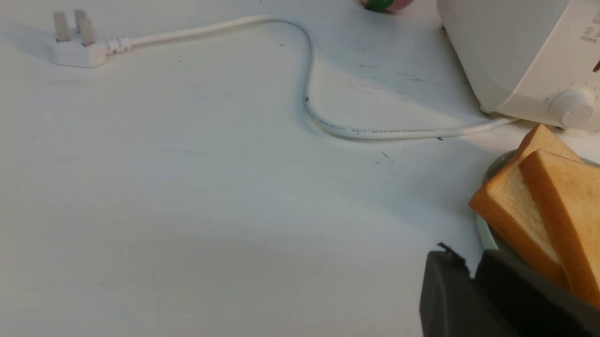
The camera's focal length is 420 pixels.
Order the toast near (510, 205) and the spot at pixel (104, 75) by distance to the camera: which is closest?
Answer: toast near (510, 205)
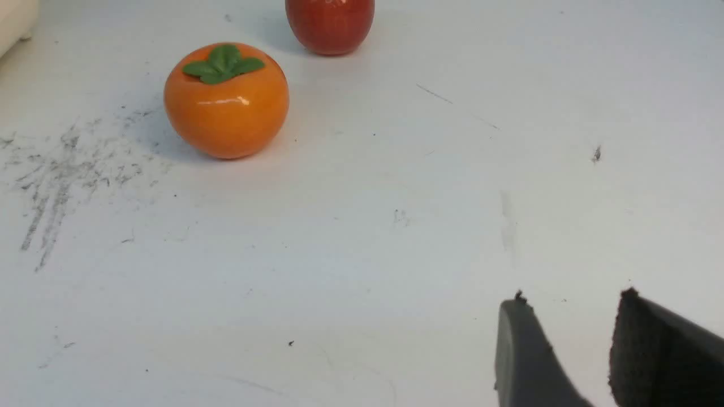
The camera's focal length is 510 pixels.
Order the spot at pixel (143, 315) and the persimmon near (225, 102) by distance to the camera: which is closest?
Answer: spot at pixel (143, 315)
